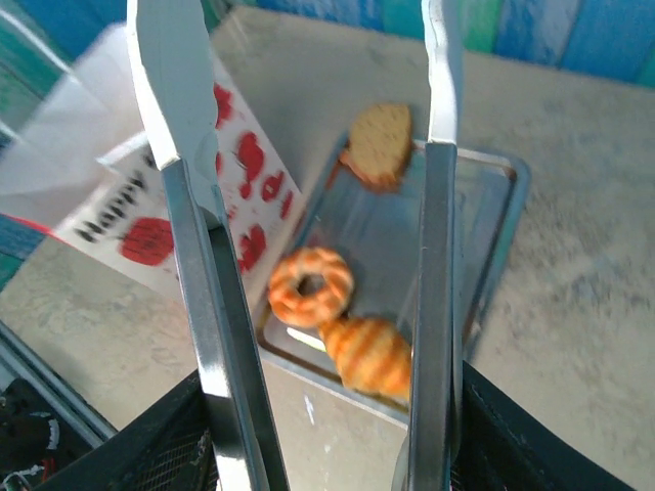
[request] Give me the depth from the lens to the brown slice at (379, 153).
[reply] 53.2cm.
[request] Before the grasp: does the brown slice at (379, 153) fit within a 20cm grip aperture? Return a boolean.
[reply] True
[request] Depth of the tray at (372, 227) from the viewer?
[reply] 52.3cm.
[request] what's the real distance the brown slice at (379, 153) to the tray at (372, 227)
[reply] 9.9cm.
